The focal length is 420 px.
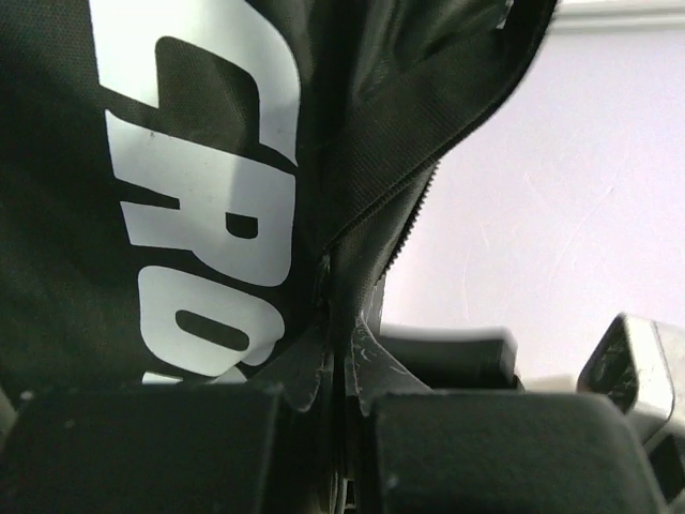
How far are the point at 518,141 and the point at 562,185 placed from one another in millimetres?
103

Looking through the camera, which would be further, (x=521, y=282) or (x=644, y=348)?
(x=521, y=282)

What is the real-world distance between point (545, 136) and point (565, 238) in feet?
0.566

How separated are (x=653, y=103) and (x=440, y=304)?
1.511 ft

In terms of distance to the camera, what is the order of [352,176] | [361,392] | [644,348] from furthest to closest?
[644,348], [352,176], [361,392]

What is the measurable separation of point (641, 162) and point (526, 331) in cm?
32.6

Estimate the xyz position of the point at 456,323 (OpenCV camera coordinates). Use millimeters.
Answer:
(210, 118, 781)

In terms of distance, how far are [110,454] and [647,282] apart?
803 millimetres

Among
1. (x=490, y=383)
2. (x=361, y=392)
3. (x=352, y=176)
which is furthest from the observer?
(x=490, y=383)

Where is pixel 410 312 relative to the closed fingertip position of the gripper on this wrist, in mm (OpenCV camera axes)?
(131, 80, 663)

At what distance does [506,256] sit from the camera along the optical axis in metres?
0.734

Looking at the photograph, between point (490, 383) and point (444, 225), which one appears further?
point (444, 225)

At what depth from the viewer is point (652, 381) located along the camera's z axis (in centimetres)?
12.7

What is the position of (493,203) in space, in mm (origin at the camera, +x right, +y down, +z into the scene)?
(263, -100, 730)

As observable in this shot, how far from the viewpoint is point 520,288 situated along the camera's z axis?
73.3 cm

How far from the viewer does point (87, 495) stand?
2.9 centimetres

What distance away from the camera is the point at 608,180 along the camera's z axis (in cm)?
66.1

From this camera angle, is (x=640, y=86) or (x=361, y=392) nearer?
(x=361, y=392)

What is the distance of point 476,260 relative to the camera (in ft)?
2.471

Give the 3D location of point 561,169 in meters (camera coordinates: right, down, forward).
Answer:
(0.359, -0.151, 0.684)

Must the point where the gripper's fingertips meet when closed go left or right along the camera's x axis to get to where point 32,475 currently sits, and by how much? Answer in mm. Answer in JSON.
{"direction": "left", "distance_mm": 21}

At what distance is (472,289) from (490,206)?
154 mm

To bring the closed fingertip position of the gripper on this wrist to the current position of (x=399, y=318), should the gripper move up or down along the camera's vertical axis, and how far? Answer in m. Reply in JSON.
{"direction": "down", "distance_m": 0.094}

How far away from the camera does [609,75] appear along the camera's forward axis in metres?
0.641

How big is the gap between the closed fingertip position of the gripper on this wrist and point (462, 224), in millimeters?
648

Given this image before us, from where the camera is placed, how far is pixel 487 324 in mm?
761

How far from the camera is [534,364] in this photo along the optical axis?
2.432 feet
